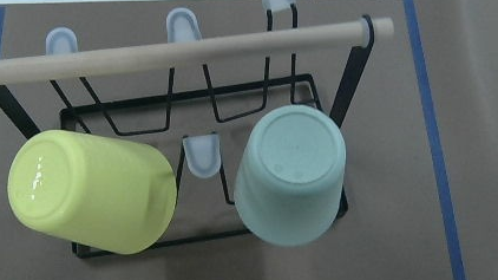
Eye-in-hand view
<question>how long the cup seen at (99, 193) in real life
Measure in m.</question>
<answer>0.103</answer>
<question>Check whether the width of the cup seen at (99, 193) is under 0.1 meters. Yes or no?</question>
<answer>yes</answer>
